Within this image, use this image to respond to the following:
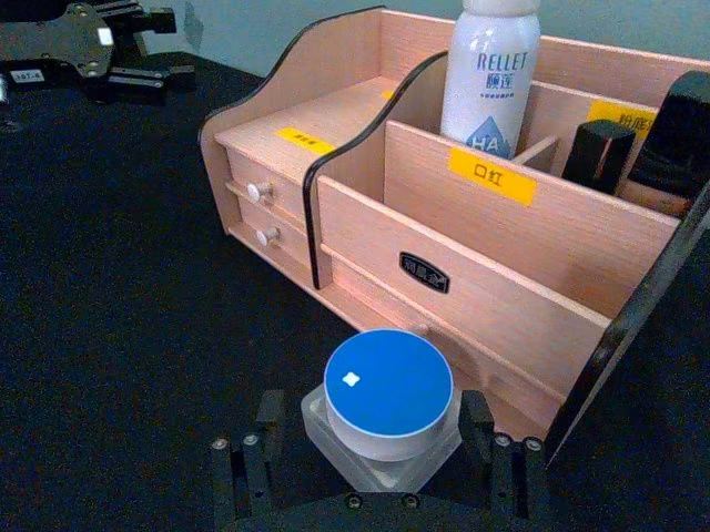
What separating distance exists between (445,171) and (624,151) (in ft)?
0.284

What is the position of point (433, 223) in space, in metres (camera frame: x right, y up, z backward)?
(0.051, 0.027, -0.273)

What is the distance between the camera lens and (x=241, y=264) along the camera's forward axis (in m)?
0.327

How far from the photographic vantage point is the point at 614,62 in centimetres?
25.7

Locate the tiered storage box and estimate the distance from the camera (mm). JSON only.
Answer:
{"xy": [477, 267], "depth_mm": 186}

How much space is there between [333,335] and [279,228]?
0.298 feet

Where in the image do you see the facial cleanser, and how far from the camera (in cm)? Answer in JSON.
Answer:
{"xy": [492, 78], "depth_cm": 21.3}

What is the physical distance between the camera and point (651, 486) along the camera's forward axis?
0.198m

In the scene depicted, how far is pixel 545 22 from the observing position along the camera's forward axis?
1.194ft

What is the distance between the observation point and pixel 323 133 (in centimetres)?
30.3

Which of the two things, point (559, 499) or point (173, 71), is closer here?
point (559, 499)

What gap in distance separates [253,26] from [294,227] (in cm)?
48.2

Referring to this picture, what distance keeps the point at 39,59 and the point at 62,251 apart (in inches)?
5.50

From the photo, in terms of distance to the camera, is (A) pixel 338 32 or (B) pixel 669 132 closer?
(B) pixel 669 132

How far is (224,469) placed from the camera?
0.417 feet

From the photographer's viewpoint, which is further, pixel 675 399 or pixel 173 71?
pixel 173 71

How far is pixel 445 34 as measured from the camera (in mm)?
328

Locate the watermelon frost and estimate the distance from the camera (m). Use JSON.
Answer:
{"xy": [388, 384], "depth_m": 0.181}

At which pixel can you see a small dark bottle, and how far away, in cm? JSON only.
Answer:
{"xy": [599, 154], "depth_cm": 20.3}

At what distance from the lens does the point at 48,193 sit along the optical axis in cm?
41.4

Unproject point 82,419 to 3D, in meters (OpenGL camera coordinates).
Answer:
(-0.145, -0.083, -0.233)
